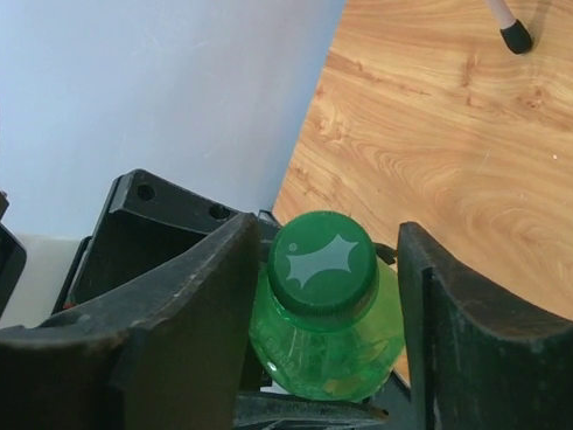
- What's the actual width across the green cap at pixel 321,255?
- 1.1 inches
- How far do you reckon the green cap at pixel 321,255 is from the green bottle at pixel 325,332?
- 1.0 inches
